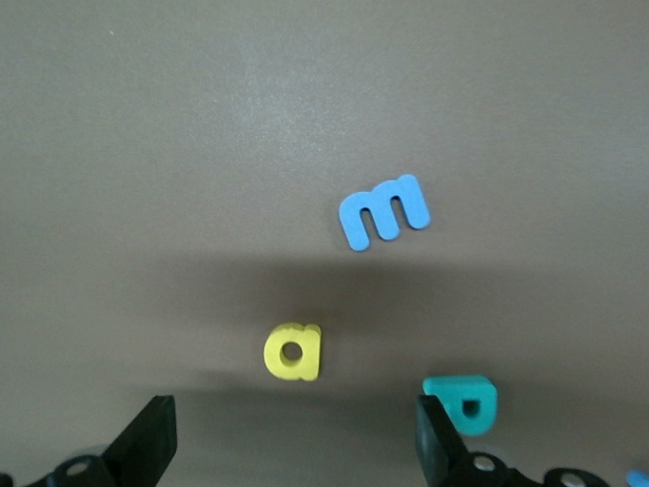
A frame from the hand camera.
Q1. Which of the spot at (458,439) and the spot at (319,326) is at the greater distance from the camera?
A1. The spot at (319,326)

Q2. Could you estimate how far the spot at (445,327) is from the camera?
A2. 7.4 inches

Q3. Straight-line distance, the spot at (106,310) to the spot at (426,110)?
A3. 6.7 inches

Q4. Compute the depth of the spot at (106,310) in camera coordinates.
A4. 7.3 inches

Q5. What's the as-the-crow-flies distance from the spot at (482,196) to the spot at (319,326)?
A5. 3.7 inches

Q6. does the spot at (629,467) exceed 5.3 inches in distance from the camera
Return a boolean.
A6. True

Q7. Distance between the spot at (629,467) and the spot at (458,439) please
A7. 5.6 inches

